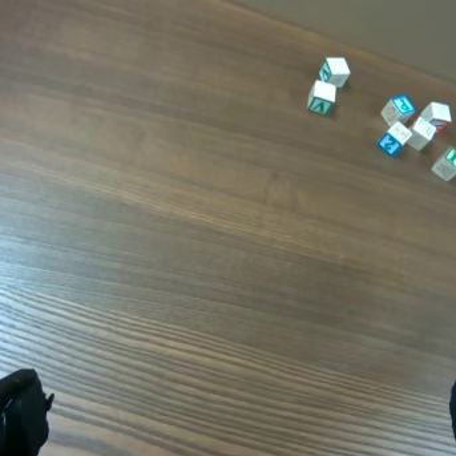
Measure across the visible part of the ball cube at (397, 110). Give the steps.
Real size ~ 4.5 cm
Endpoints: (384, 119), (412, 101)
Apparent size = sqrt((412 - 384)**2 + (119 - 101)**2) = 33 px
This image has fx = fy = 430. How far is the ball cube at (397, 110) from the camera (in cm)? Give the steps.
Depth = focal length * real size / apparent size = 430 * 4.5 / 33 = 58.6 cm
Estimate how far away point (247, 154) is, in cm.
55.1
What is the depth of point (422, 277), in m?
0.541
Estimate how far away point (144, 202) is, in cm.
48.8
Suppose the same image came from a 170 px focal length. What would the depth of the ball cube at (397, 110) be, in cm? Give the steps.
Depth = focal length * real size / apparent size = 170 * 4.5 / 33 = 23.2 cm
